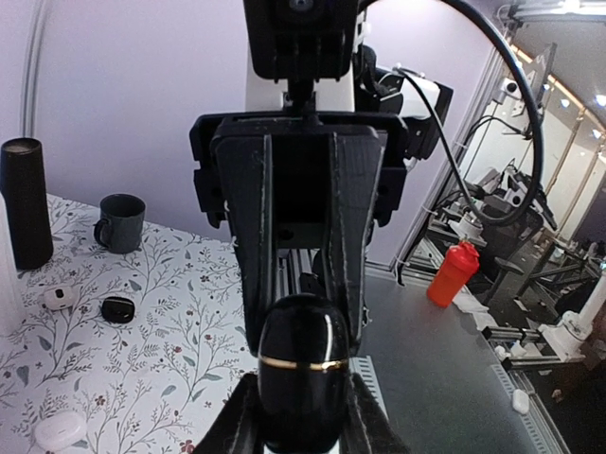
The camera sees the spot at pixel (103, 147) at a depth of 639 millimetres.
In this image, the depth of the spot at pixel (396, 36) is roughly 579 millimetres.
The estimated distance from the spot at pixel (39, 251) to the spot at pixel (22, 195) is 110 millimetres.
